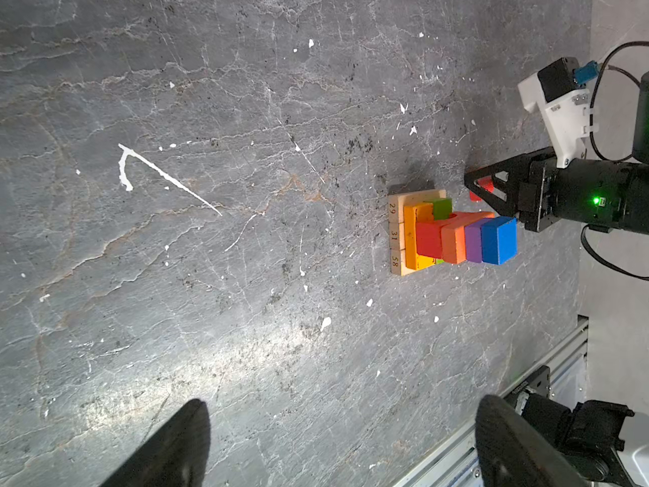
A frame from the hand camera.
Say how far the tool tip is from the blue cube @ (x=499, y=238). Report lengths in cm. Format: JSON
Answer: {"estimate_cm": 21.6}
